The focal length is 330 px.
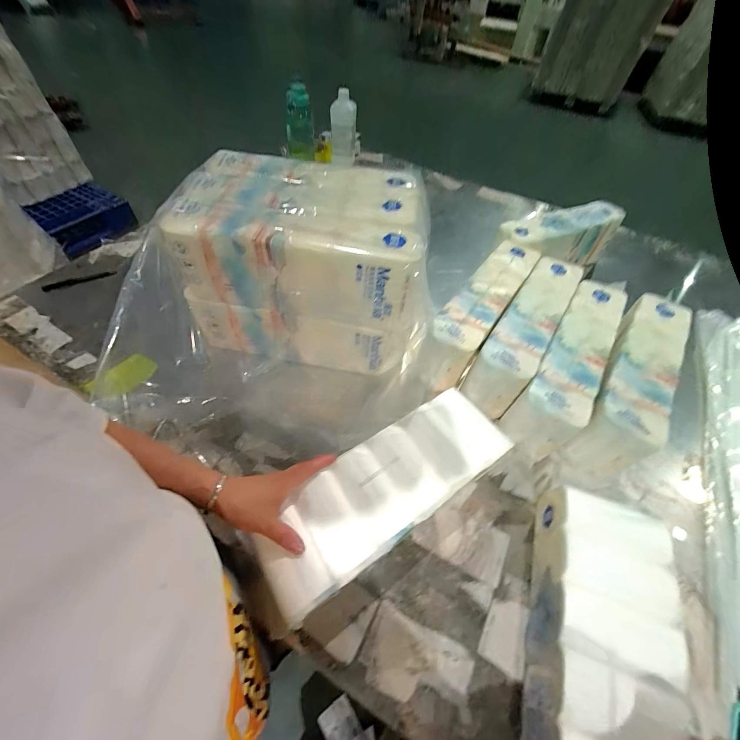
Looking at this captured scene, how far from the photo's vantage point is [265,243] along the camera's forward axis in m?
0.468

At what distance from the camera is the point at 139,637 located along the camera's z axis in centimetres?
17.5

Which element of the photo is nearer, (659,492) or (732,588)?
(732,588)

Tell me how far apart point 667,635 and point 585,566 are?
92mm

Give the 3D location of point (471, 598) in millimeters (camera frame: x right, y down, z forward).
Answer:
(139, 313, 449)

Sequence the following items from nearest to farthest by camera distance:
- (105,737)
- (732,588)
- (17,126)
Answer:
1. (105,737)
2. (732,588)
3. (17,126)

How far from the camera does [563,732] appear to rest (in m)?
0.313

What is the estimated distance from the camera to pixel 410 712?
376 mm

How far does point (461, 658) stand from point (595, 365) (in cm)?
47.8

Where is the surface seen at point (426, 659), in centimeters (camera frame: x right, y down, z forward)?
(7.0, 35.8, 40.5)

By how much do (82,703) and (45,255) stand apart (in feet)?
4.859

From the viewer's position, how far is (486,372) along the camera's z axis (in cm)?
55.1

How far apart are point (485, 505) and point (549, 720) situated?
0.238 meters

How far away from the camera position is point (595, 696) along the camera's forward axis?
0.331 metres

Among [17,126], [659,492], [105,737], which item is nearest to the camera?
[105,737]

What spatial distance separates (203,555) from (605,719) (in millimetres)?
416

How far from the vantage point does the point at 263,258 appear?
0.486 metres

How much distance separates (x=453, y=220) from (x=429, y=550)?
0.994 metres

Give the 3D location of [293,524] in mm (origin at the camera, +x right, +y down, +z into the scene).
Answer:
(-95, 190, 403)

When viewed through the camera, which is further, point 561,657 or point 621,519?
point 621,519

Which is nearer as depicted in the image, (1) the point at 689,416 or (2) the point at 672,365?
(2) the point at 672,365

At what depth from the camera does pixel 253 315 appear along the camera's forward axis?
22.75 inches

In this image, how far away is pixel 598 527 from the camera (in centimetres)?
41.3
